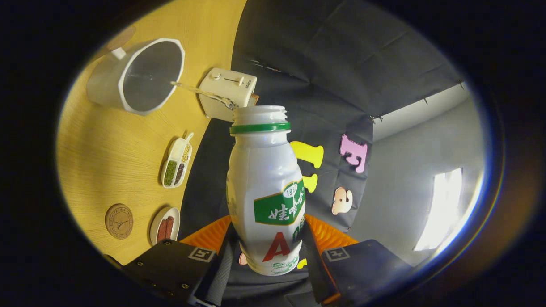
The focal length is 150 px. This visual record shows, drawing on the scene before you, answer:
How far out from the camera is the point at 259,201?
0.08m

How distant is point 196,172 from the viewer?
0.71 metres

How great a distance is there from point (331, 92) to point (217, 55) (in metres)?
0.98

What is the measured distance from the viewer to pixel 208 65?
40.2cm

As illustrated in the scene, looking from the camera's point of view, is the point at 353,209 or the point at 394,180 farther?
the point at 394,180

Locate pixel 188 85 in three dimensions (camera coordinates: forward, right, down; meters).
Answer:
(0.349, -0.258, -0.244)

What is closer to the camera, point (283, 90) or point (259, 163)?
point (259, 163)

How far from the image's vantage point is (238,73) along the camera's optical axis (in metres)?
0.47

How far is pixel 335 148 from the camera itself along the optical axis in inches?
43.63

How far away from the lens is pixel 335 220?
3.265 ft

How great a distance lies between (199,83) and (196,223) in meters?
0.79

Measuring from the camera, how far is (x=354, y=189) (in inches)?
44.52

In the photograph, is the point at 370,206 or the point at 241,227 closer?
the point at 241,227

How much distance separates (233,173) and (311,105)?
1.12 m

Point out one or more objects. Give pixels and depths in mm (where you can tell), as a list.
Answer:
- white bottle (264, 192): 81 mm
- round cork coaster (119, 220)
- white cup (136, 76)
- wooden table (102, 147)
- cream toaster (226, 93): 428 mm

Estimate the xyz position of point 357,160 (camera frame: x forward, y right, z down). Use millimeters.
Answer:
(1193, 773, 70)

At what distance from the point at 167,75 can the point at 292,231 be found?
229 mm

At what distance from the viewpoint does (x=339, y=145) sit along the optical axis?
112.7 centimetres
